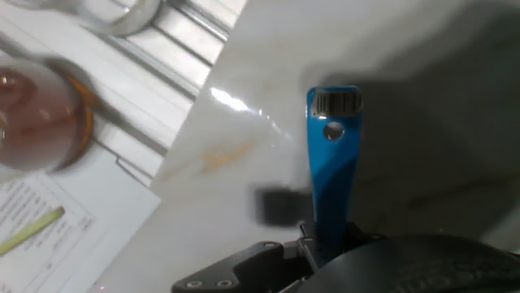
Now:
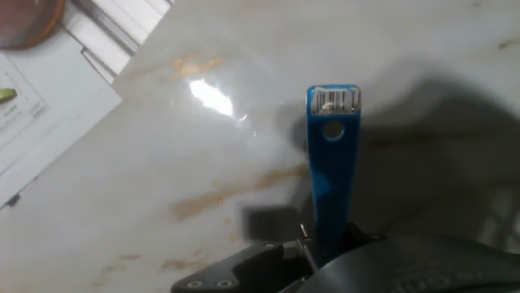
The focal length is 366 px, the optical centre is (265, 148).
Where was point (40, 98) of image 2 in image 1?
[86, 212]
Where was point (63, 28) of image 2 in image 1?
[96, 142]
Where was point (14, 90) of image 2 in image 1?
[62, 208]
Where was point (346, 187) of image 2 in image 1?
on the gripper
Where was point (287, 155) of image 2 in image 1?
hidden
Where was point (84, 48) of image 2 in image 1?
[118, 157]
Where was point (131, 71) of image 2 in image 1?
[165, 171]
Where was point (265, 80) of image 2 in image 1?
[297, 156]
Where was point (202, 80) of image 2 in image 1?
[235, 167]
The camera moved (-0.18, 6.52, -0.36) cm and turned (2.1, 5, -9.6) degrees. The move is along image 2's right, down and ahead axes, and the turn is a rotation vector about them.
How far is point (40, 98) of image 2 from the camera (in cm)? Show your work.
In image 1: (86, 212)
Lens distortion: small
With the camera's turn undone = (86, 212) rotated by (-2.1, -5, 9.6) degrees = (33, 194)
Parallax in y = 194 − 98 = 96 px
Pixels from centre = 194 − 148 = 46 px
Depth = (focal length × move down − pixels from centre × move ahead) ÷ parallax = (366 × 6.52 − 46 × (-0.36)) ÷ 96 = (2386.32 − (-16.56)) ÷ 96 = 2402.88 ÷ 96 = 25.0 cm
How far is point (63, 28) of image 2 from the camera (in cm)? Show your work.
In image 1: (96, 142)
Lens distortion: small
With the camera's turn undone = (96, 142) rotated by (-2.1, -5, 9.6) degrees = (58, 123)
Parallax in y = 123 − 28 = 95 px
Pixels from centre = 123 − 148 = -25 px
Depth = (focal length × move down − pixels from centre × move ahead) ÷ parallax = (366 × 6.52 − (-25) × (-0.36)) ÷ 95 = (2386.32 − 9) ÷ 95 = 2377.32 ÷ 95 = 25.0 cm
